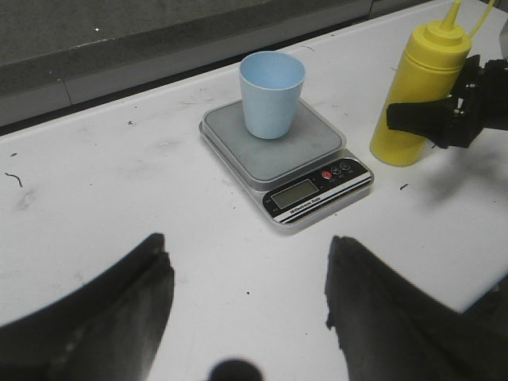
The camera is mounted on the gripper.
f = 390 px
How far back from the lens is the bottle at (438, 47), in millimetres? 397 millimetres.
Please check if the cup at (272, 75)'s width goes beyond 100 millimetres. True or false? False.
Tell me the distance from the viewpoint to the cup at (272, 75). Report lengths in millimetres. 465 millimetres.
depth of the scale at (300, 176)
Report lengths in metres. 0.458 metres.
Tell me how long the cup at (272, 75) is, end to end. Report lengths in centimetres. 10.0 centimetres.
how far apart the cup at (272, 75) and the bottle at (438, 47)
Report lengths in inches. 7.0 inches.
